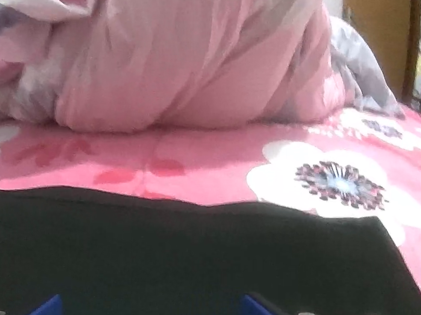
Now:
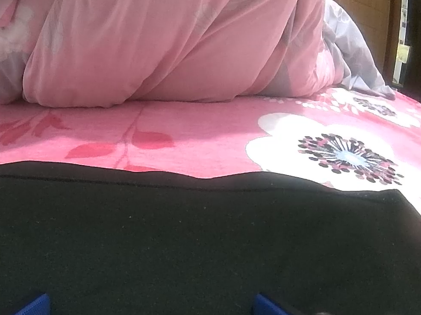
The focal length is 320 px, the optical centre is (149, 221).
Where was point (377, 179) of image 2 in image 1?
[361, 206]
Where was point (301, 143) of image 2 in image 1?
[298, 171]
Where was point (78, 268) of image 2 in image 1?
[102, 276]
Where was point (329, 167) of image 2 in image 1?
[318, 195]
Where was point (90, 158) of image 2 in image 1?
[114, 184]
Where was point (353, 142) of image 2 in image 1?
[348, 168]
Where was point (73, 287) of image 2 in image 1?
[97, 289]
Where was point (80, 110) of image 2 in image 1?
[106, 135]
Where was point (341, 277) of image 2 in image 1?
[300, 291]
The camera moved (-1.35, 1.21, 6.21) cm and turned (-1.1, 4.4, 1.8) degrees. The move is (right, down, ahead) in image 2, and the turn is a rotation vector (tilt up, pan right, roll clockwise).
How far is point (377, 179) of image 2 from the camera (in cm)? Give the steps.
Match in image 1: (361, 206)
Lens distortion: too large to triangulate
Depth ≈ 26.2 cm
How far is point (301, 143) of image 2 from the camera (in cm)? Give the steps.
Match in image 1: (298, 171)
Lens distortion: too large to triangulate
Depth ≈ 33.3 cm
